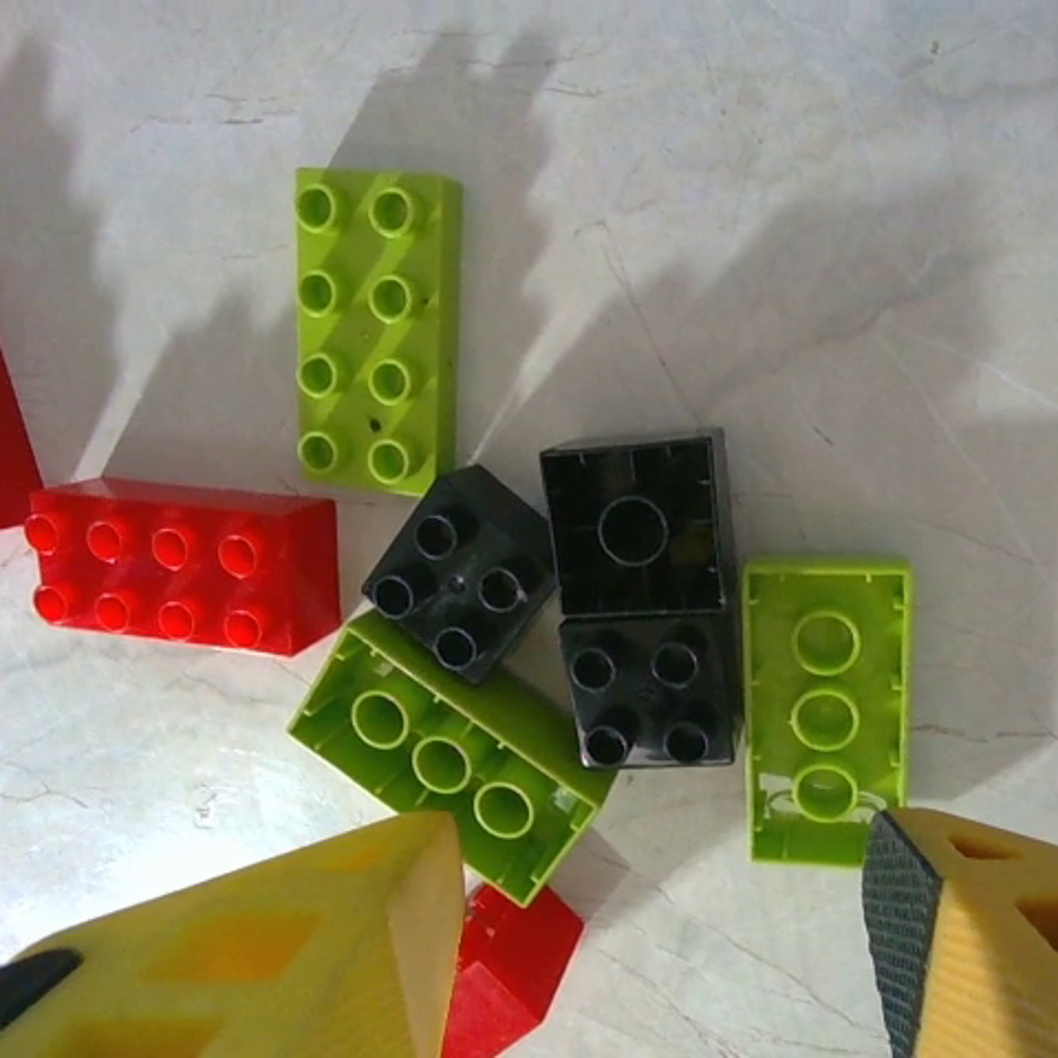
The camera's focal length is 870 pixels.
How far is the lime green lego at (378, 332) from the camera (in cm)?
17.1
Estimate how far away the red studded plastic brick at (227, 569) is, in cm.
18.1
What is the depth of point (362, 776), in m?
0.184
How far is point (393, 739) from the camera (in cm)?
18.2
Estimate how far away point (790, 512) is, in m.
0.175
